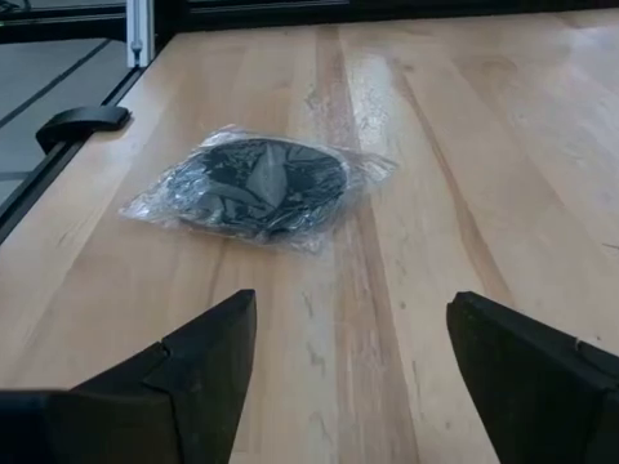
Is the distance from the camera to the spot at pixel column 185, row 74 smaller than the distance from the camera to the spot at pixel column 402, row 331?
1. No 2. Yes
1.
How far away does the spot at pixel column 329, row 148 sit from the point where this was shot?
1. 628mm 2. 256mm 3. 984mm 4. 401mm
2.
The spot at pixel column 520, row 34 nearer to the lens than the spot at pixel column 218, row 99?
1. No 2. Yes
1.
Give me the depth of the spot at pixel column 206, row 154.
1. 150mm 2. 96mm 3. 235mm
3.
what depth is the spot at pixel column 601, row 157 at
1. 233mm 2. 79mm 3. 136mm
1.
